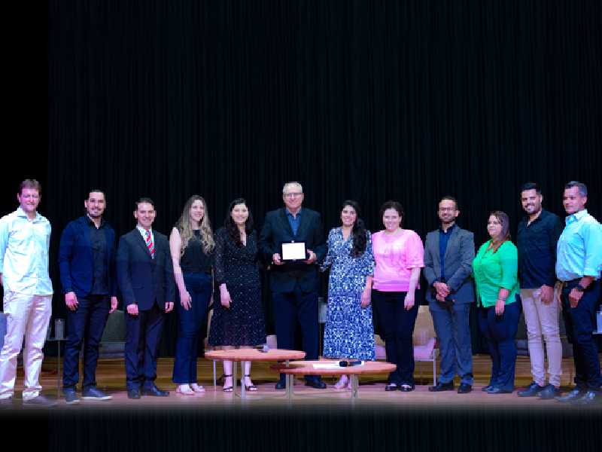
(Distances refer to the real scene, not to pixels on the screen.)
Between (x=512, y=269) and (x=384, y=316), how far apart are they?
3.57 feet

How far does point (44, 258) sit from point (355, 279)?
96.2 inches

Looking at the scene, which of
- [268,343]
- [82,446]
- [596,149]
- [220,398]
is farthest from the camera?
[596,149]

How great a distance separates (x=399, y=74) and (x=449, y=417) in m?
6.42

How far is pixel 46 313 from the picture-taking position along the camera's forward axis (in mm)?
5438

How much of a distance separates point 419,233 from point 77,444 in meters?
6.74

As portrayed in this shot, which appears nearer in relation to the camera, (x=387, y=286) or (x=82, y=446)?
(x=82, y=446)

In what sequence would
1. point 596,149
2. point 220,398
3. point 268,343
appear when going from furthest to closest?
point 596,149 > point 268,343 > point 220,398

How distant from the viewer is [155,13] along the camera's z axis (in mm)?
10203

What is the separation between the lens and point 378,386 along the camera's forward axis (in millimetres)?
6367

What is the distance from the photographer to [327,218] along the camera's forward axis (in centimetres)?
995

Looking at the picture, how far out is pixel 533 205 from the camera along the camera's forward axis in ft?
18.4

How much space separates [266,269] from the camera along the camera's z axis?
20.7ft

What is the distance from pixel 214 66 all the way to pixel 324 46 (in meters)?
1.54

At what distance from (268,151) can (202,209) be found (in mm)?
4244

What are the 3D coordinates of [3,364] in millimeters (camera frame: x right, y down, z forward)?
(-2145, 995, 5320)

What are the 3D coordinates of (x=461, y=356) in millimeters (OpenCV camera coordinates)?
(1294, 1051, 5945)

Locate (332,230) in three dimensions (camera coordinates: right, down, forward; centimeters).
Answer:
(27, 4, 630)

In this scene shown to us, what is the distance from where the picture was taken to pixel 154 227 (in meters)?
10.0

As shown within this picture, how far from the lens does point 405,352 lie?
19.6 ft

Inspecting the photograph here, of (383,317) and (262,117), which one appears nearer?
(383,317)

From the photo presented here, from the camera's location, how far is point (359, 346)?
19.8 ft

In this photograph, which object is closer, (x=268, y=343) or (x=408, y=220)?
(x=268, y=343)
